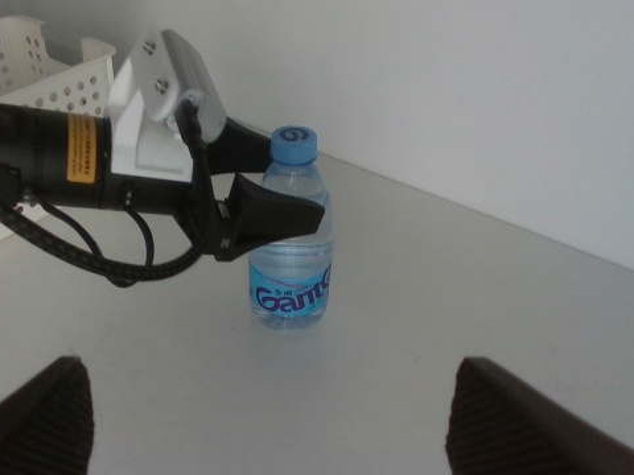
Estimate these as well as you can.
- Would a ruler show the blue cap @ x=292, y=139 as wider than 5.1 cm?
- no
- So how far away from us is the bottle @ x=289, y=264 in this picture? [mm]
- The depth is 445 mm.
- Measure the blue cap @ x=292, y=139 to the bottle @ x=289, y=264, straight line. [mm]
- I'd say 96 mm.
